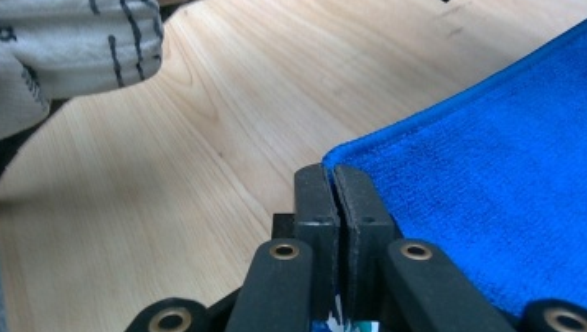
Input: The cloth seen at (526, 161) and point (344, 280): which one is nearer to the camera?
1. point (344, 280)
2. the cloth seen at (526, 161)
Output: 1.
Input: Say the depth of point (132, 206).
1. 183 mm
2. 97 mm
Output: 1.
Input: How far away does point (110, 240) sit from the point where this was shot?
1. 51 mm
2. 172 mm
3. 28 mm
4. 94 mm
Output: 2.
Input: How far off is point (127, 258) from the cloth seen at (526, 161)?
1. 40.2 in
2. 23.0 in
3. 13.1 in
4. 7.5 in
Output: 4.
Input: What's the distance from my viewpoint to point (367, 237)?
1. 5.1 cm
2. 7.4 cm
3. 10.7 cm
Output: 2.
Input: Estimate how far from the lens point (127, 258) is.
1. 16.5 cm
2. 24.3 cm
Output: 1.
